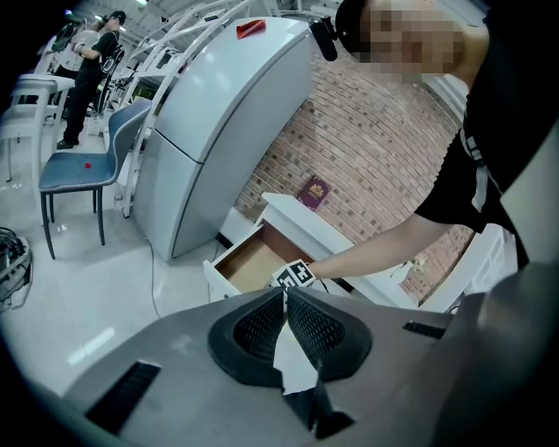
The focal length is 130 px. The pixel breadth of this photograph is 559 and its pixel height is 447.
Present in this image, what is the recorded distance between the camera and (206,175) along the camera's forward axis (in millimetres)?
566

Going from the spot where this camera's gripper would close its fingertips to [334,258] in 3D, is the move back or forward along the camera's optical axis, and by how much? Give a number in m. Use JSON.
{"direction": "forward", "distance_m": 0.216}

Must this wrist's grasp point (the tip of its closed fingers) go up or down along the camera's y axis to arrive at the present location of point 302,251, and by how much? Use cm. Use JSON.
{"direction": "down", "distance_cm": 6.5}

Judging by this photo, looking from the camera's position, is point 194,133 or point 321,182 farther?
point 321,182

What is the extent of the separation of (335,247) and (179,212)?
73.0cm

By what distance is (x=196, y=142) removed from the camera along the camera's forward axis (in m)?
0.433

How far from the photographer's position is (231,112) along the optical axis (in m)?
0.411

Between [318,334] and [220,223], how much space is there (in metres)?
1.137

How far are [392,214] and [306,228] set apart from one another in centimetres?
87.2

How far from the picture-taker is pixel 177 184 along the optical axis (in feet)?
1.639

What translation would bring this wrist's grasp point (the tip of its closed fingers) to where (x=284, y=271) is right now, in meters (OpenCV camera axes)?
(-0.002, 0.065, 0.196)

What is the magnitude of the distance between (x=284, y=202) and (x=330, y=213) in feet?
1.730

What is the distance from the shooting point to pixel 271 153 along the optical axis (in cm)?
95.4

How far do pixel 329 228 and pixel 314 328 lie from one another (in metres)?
0.812

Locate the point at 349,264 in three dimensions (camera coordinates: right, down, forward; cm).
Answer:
(16.7, 10.2, 29.7)

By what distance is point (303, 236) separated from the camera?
0.444 metres

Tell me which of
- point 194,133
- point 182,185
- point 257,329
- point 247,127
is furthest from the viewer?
point 247,127

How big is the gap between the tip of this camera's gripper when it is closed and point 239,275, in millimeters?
413

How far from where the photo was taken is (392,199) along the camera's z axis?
82.0 centimetres

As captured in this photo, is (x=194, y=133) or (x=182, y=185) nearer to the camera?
(x=194, y=133)

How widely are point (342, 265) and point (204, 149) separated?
62.9cm

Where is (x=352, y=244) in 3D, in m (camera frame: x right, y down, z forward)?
(0.514, 0.161, 0.890)

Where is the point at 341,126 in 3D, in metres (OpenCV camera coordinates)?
(0.436, -0.714, 0.798)

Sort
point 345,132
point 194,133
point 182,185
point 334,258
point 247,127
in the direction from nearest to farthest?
point 334,258 < point 194,133 < point 182,185 < point 247,127 < point 345,132

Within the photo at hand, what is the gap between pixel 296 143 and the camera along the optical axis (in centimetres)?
89.9

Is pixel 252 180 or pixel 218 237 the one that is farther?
pixel 218 237

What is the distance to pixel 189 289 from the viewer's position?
0.657 meters
